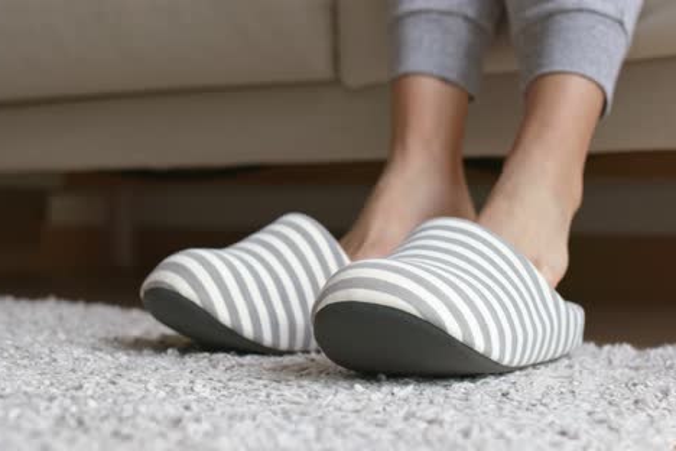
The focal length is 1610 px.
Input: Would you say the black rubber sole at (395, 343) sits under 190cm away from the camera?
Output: yes
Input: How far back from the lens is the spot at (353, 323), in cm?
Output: about 97.5cm
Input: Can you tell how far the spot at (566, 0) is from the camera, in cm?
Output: about 114.7cm
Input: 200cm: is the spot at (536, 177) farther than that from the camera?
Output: no
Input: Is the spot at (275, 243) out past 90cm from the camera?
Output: yes
